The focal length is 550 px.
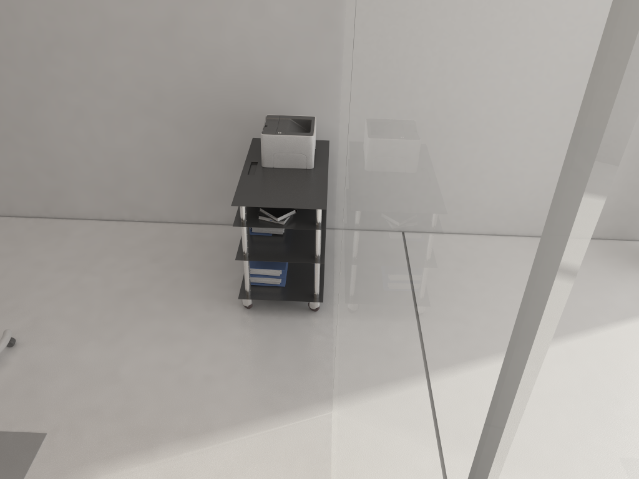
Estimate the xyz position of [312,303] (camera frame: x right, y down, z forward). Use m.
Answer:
(-0.04, 0.43, 3.74)

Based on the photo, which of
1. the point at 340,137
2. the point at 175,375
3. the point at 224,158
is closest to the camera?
the point at 175,375

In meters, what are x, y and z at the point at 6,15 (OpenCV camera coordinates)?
(-2.13, -1.52, 3.77)

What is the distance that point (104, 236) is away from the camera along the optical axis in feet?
14.7

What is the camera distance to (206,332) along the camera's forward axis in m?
3.60

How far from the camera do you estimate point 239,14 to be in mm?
3720

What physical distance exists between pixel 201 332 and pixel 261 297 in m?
0.45

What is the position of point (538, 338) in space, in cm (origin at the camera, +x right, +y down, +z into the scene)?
(7, 3, 18)

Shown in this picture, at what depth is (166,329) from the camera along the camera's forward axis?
11.9 ft

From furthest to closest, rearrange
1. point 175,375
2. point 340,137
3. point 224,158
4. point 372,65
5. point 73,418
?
point 224,158 → point 340,137 → point 175,375 → point 73,418 → point 372,65

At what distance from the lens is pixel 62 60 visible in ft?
12.9

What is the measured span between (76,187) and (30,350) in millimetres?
1559

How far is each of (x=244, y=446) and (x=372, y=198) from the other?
2.39 m

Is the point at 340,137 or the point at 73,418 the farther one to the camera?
the point at 340,137

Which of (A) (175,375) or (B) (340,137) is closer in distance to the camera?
(A) (175,375)

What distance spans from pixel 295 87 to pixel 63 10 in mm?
1639

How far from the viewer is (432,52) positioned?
40cm

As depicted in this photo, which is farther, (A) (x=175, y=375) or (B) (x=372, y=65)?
(A) (x=175, y=375)

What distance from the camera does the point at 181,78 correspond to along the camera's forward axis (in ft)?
13.0

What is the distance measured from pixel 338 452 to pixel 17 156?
12.3 feet

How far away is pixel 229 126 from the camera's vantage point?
4.17 metres

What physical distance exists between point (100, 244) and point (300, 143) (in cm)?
192

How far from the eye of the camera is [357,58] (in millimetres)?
1624
